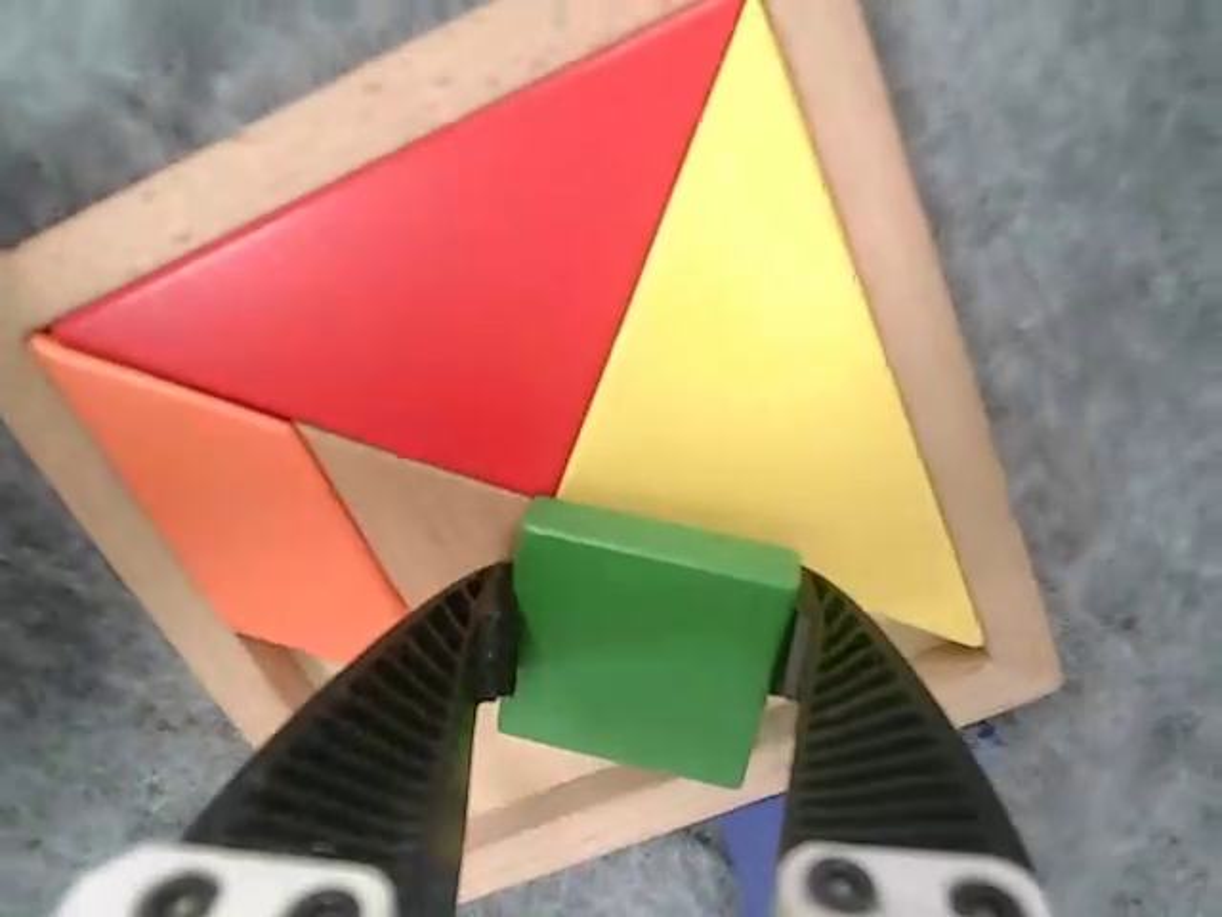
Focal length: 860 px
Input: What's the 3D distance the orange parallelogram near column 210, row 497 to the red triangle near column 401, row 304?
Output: Just about 4.1 cm.
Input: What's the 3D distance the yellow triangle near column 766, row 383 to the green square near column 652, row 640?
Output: Just about 3.9 cm.
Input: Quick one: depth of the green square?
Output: 11.9 cm from the camera.
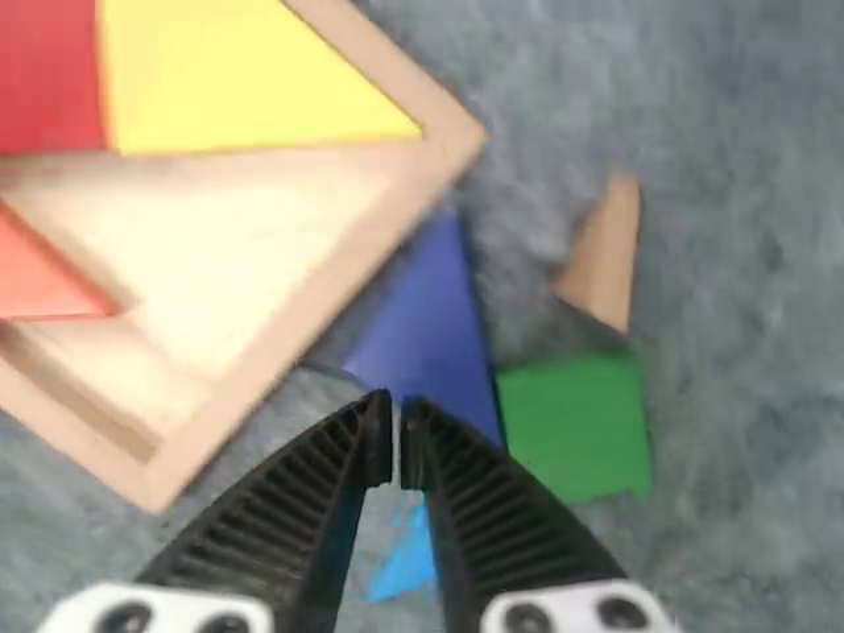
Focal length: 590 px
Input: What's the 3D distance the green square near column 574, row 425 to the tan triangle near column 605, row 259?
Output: Just about 4.2 cm.
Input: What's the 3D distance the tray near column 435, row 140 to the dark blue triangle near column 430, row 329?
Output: Just about 4.5 cm.
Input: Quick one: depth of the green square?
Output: 15.0 cm from the camera.
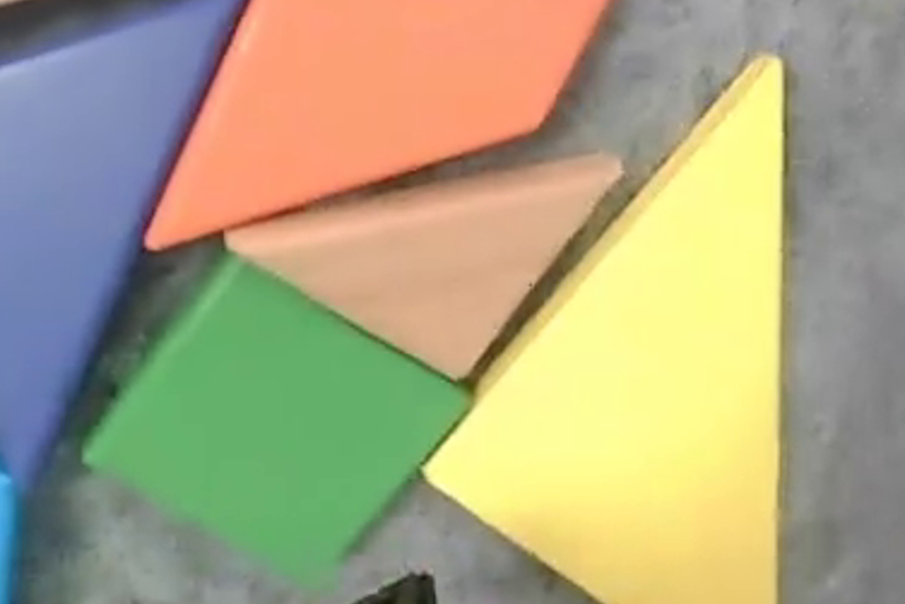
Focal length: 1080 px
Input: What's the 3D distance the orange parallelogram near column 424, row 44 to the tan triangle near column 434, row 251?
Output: Just about 2.4 cm.
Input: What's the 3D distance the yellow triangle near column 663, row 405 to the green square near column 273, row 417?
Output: Just about 5.3 cm.
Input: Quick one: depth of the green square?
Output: 14.2 cm from the camera.
